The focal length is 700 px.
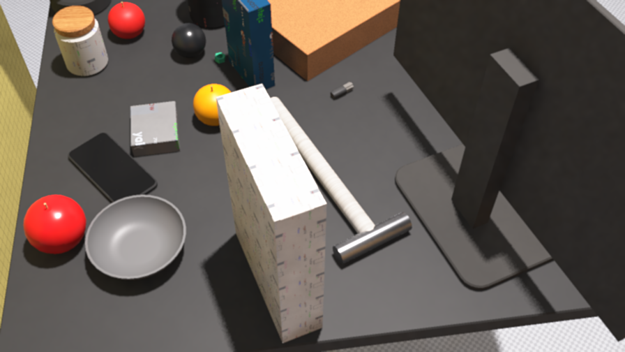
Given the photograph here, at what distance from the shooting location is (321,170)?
99.5 cm

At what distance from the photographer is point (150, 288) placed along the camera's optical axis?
90.4cm

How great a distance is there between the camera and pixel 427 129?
1.08 m

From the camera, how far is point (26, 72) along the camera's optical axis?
4.996 ft

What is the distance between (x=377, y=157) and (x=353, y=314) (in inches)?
10.32

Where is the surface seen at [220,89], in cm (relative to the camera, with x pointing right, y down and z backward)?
(-13.9, -13.1, -104.8)

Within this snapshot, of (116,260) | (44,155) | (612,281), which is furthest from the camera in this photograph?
(44,155)

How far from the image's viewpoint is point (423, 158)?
1041 millimetres

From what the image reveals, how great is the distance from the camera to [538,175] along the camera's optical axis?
0.81m

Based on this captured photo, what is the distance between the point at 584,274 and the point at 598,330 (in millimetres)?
1071

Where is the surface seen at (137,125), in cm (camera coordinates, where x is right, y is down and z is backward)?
(-26.3, -7.6, -104.4)

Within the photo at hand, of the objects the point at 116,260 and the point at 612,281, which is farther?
the point at 116,260

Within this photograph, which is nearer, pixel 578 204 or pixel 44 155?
pixel 578 204

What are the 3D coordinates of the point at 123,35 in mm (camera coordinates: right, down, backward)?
(-318, -237, -1176)

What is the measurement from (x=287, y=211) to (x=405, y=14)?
0.44 metres

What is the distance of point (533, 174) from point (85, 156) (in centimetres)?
63.2

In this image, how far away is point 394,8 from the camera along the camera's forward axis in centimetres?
118.2

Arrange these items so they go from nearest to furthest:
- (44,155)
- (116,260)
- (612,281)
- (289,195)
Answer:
(289,195) < (612,281) < (116,260) < (44,155)

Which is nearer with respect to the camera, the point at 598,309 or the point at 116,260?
the point at 598,309

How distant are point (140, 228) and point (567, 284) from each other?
57.4cm

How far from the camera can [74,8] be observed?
1.10 meters

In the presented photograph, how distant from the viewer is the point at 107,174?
100.9 cm

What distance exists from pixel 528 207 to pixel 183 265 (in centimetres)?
44.9
